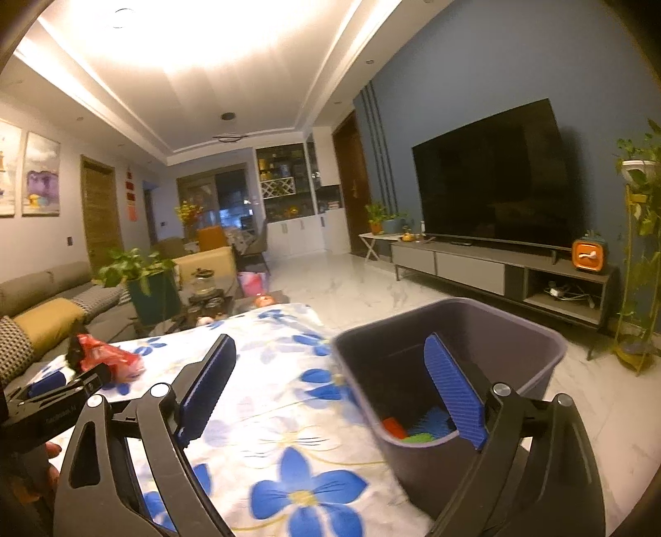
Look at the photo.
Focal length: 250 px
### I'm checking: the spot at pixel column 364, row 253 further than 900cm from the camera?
No.

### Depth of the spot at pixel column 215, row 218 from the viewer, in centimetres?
About 478.2cm.

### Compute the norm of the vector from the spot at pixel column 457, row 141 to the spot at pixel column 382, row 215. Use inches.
Just about 58.0in.

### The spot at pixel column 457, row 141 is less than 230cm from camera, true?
Yes.

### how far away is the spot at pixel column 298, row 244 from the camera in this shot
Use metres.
I'd estimate 5.151m.

